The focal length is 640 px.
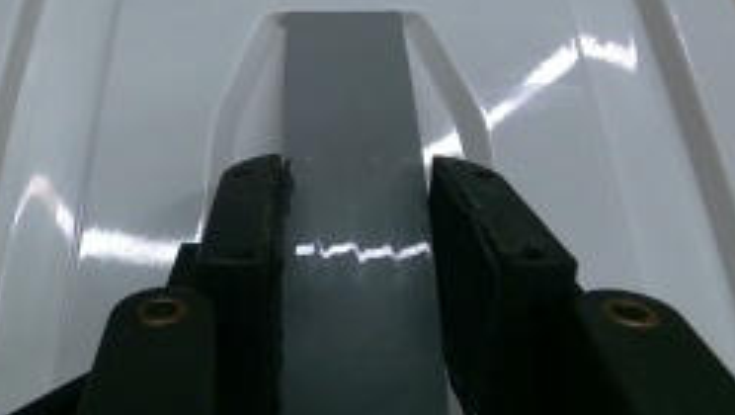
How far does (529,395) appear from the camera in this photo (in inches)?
3.13

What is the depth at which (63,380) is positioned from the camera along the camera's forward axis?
110mm

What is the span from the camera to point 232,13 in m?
0.14

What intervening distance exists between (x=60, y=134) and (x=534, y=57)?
10.6 cm

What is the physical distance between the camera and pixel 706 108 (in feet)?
0.48

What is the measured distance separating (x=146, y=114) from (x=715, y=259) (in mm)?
120

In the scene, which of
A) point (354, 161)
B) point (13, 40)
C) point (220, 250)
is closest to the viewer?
point (220, 250)

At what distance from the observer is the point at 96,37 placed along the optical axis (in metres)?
0.14

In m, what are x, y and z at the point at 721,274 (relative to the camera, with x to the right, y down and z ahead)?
(0.069, 0.013, 0.134)

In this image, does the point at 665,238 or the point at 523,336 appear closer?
the point at 523,336

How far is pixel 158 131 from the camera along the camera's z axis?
0.430ft

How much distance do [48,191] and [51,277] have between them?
0.71 inches

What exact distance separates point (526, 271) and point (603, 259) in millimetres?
64

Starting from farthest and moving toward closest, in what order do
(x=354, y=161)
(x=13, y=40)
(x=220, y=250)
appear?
(x=13, y=40) > (x=354, y=161) > (x=220, y=250)

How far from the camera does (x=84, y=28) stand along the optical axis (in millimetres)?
137

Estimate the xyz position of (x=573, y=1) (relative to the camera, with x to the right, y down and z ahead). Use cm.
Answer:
(4.9, -5.0, 15.7)

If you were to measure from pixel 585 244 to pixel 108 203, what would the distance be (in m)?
0.10

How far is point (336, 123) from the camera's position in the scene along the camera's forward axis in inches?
4.20

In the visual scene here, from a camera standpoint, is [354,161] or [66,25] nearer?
[354,161]

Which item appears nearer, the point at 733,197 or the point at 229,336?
the point at 229,336

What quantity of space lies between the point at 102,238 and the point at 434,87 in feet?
0.25

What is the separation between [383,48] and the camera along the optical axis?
123mm

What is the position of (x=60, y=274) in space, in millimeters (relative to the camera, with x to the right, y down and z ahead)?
(-59, 13, 118)
